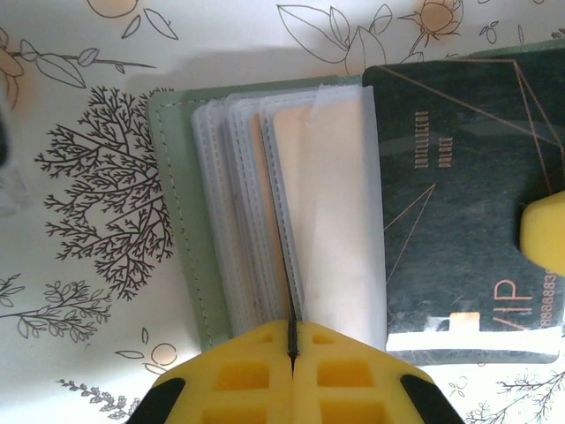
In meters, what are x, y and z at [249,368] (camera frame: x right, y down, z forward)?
(-0.007, 0.032, 0.070)

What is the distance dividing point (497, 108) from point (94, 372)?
0.13 meters

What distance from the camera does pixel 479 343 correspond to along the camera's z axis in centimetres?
10.4

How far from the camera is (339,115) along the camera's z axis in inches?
3.35

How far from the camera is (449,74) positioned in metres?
0.09

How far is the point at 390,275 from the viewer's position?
0.314 feet

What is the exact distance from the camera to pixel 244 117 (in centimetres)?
8.2

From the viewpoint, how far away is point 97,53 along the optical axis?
91 millimetres

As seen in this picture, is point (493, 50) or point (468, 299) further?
point (493, 50)

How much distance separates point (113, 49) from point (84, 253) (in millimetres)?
56

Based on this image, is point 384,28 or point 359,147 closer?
point 359,147

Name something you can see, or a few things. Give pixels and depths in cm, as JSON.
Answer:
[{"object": "grey-green card holder", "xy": [181, 222], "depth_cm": 10.2}, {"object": "dark green VIP card", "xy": [459, 177], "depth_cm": 9.0}, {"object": "tan credit card", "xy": [305, 142], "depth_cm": 8.4}]

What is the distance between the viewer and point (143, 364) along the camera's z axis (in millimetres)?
103

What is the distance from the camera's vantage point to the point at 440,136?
88 millimetres

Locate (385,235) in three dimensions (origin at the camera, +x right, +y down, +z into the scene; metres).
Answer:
(0.027, 0.006, 0.093)

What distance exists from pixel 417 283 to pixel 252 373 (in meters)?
0.05

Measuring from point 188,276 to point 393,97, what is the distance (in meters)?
0.08

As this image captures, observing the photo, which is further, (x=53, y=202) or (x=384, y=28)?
(x=384, y=28)
